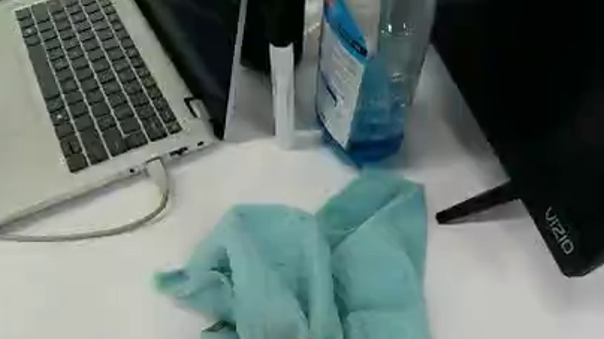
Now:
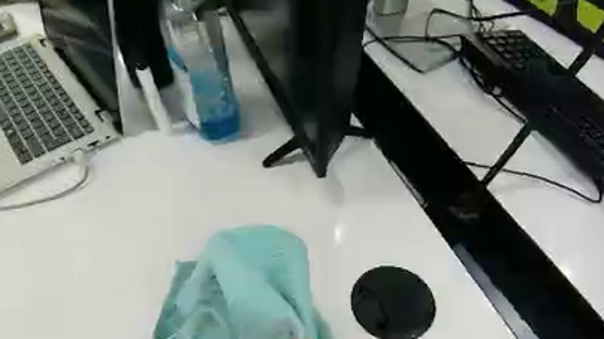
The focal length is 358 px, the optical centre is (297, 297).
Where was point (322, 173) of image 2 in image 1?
[579, 272]
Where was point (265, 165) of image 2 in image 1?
[441, 219]
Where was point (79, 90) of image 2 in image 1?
[164, 63]
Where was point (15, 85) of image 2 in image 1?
[74, 46]
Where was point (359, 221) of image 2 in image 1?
out of view
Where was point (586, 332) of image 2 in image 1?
out of view
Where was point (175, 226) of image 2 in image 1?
hidden
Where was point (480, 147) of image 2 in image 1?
out of view
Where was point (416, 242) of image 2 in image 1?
out of view
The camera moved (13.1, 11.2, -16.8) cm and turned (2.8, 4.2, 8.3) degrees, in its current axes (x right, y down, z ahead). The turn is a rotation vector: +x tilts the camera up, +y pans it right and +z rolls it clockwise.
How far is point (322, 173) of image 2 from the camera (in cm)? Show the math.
Match in image 1: (579, 272)
Lens distortion: small
With the camera's turn undone = (579, 272) rotated by (-2.8, -4.2, -8.3) degrees = (533, 254)
Disparity in x = 533 - 322 = 211 px
Pixels from centre = 533 - 297 = 236 px
Depth = (focal length * move right - pixels from centre * move ahead) / disparity = (358 * 13.1 - 236 * (-16.8)) / 211 = (4689.8 - (-3964.8)) / 211 = 8654.6 / 211 = 41.0 cm
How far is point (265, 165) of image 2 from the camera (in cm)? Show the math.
Match in image 1: (441, 219)
Lens distortion: small
With the camera's turn undone = (441, 219) rotated by (-2.8, -4.2, -8.3) degrees = (399, 221)
Disparity in x = 399 - 265 = 134 px
Pixels from centre = 399 - 297 = 102 px
Depth = (focal length * move right - pixels from centre * move ahead) / disparity = (358 * 13.1 - 102 * (-16.8)) / 134 = (4689.8 - (-1713.6)) / 134 = 6403.4 / 134 = 47.8 cm
